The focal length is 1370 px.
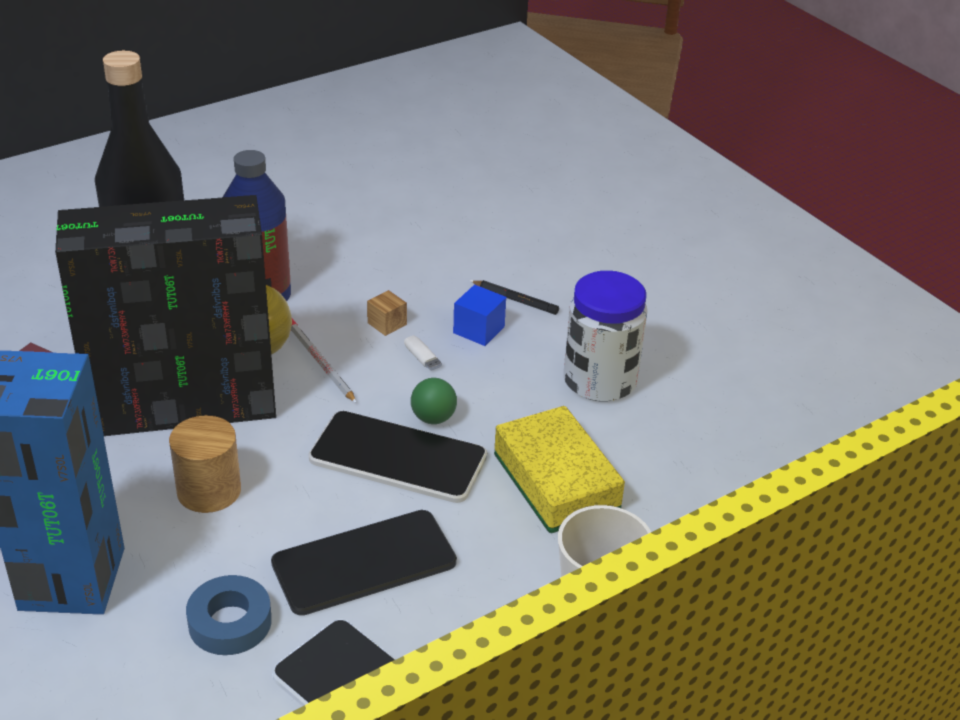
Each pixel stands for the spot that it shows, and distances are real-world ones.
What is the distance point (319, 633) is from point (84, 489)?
209mm

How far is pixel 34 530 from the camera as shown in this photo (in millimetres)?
1011

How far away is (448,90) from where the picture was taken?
1757mm

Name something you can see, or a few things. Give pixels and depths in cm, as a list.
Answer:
- phone (362, 562): 111.2 cm

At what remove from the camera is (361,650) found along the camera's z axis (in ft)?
3.419

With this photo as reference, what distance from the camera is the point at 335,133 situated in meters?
1.662

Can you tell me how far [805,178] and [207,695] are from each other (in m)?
2.721

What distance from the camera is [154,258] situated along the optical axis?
1.121 metres

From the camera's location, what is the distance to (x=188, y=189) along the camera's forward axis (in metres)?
1.553

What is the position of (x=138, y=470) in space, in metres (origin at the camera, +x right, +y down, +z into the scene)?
(-0.299, 0.097, 1.197)

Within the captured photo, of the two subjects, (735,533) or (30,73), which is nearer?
(735,533)

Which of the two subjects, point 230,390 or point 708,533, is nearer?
point 708,533

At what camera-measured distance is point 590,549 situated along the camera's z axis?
108.5cm

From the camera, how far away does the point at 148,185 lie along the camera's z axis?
1.194 m

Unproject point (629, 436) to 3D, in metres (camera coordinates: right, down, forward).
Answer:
(0.137, 0.070, 1.254)

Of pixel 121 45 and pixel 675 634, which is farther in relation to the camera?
pixel 121 45

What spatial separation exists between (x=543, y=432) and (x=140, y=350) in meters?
0.357

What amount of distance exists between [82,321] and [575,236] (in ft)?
1.893
